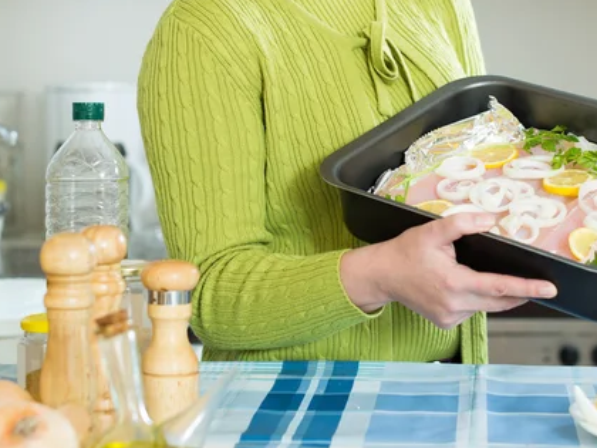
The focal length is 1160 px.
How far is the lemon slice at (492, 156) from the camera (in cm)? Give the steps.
Edge pixels: (473, 157), (519, 150)
True size ≈ 5.2 cm
Size in the image = √((519 - 473)² + (157 - 150)²) = 47 px
Depth = focal length × true size / size in the image = 1160 × 5.2 / 47 = 128.3 cm
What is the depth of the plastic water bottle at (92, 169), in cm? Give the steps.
Edge pixels: (78, 101), (78, 232)
True size ≈ 22.6 cm
Size in the image = 232 - 101 = 131 px
Depth = focal length × true size / size in the image = 1160 × 22.6 / 131 = 200.1 cm
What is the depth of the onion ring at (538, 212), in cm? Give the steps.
Edge pixels: (508, 207), (567, 213)
True size ≈ 5.9 cm
Size in the image = √((567 - 508)² + (213 - 207)²) = 59 px
Depth = focal length × true size / size in the image = 1160 × 5.9 / 59 = 116.0 cm
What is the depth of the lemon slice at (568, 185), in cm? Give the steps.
Edge pixels: (543, 178), (584, 183)
True size ≈ 4.2 cm
Size in the image = √((584 - 543)² + (183 - 178)²) = 41 px
Depth = focal length × true size / size in the image = 1160 × 4.2 / 41 = 118.8 cm
